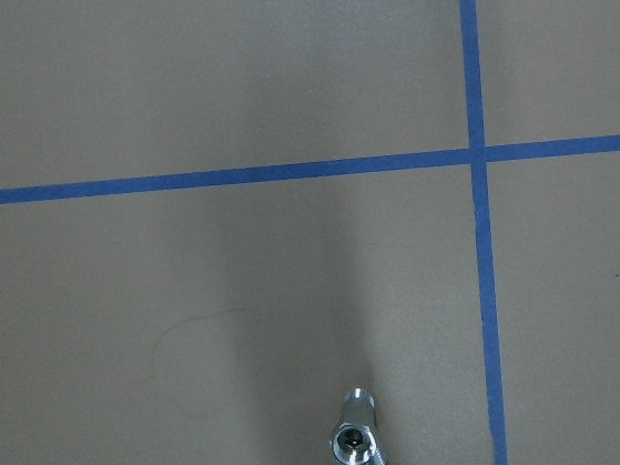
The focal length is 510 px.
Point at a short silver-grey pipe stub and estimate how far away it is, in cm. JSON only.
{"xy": [356, 443], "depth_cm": 29.6}
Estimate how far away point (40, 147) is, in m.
0.35
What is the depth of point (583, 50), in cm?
32.1
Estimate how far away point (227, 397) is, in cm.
34.8
